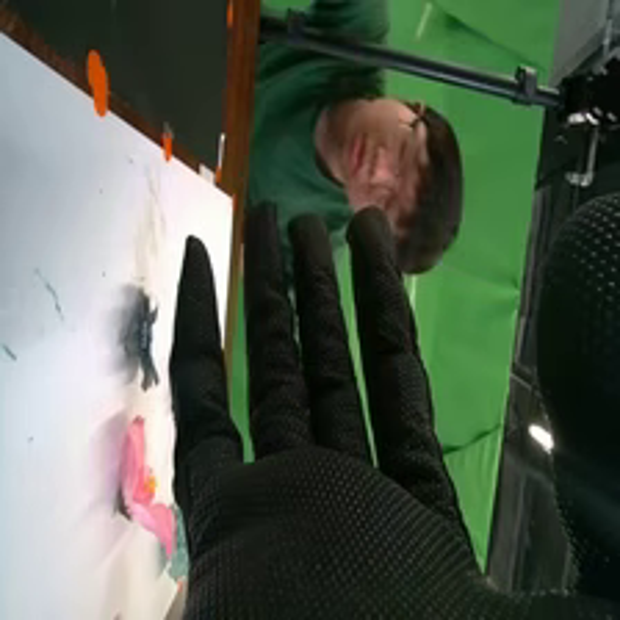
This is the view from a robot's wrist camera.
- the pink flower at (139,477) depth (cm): 25
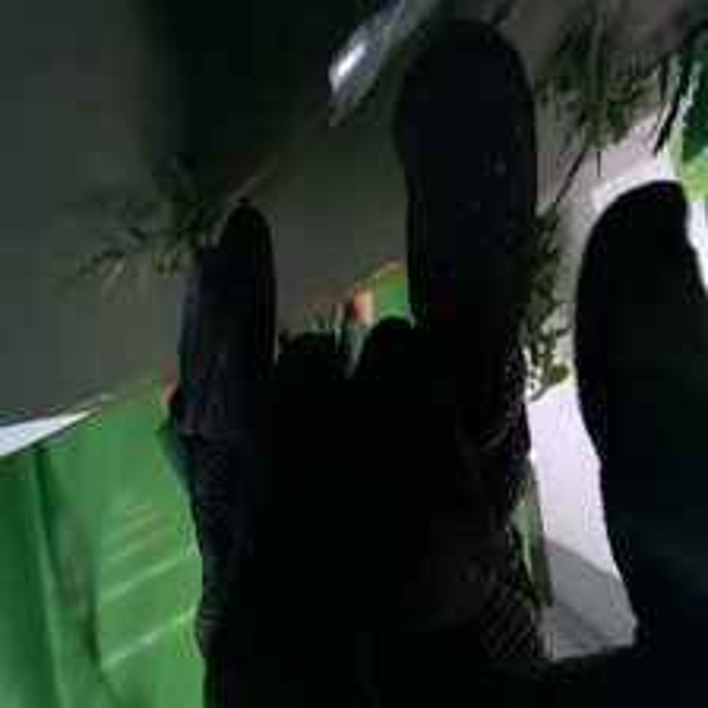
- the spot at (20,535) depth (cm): 106
